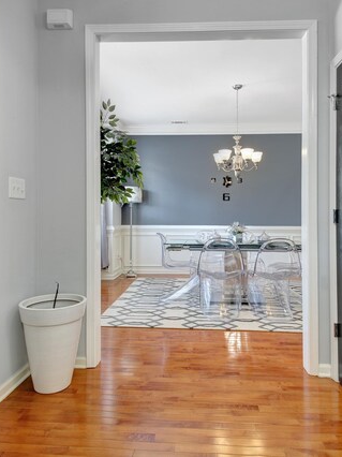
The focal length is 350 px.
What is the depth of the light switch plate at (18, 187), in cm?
215.7
